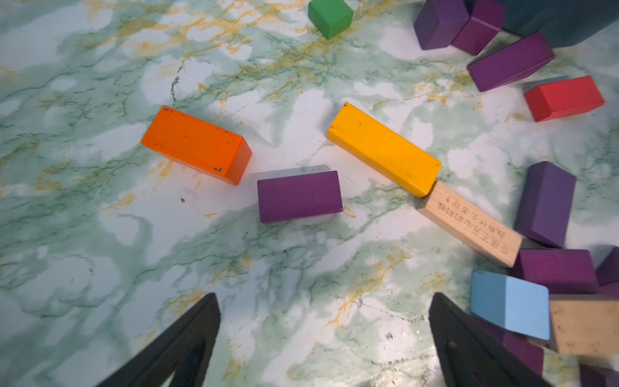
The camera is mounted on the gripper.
hey, could you tell me where the purple bar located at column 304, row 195 is compared to the gripper's fingertips? i'd like x, y, z in cm, with the camera's axes being x right, y down, z forward. Answer: [-1.1, -4.1, 6.2]
